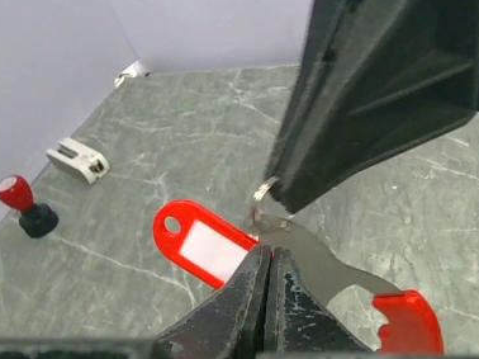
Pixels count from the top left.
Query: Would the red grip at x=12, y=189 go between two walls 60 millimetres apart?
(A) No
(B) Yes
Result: (B) Yes
